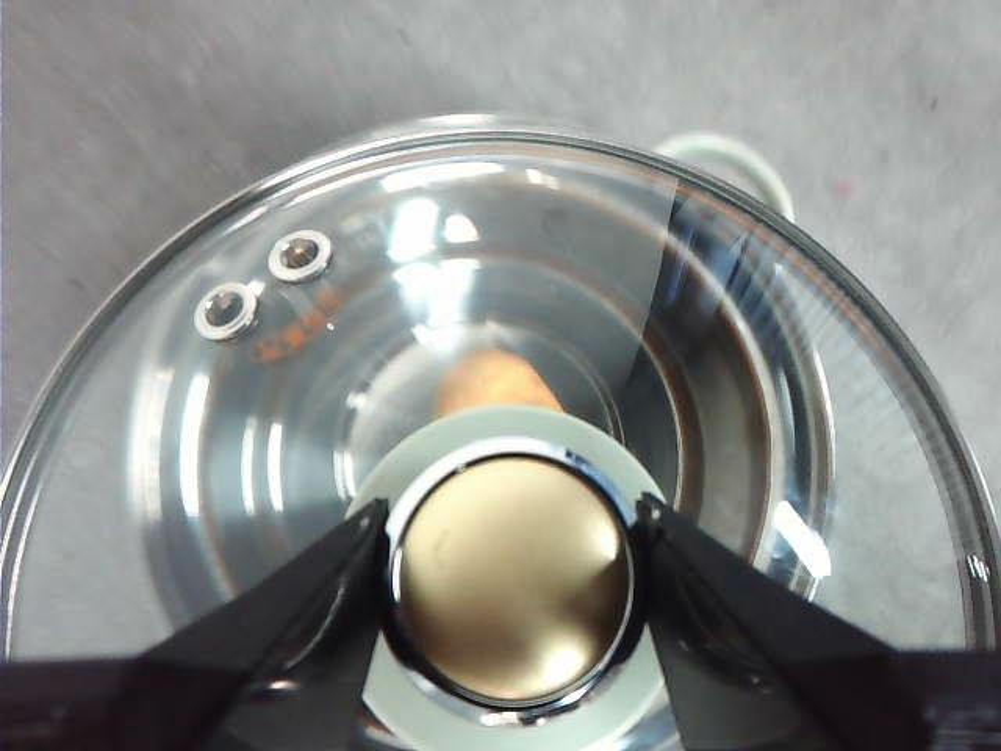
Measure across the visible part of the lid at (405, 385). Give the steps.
Physical span ≈ 21.0 cm
Edges: (47, 389), (930, 380)
Span in the image = √((930 - 47)² + (389 - 380)²) = 883 px
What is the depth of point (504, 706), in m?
0.10
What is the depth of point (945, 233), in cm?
42.4
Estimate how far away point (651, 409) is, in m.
0.29
